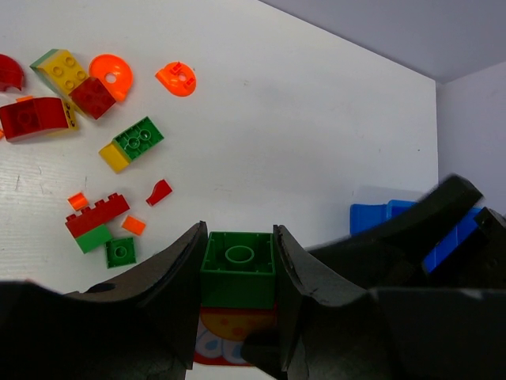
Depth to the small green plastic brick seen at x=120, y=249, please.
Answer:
35.8 cm
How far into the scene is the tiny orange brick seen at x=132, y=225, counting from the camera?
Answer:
37.1 cm
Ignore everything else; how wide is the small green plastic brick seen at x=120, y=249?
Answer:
3.0 cm
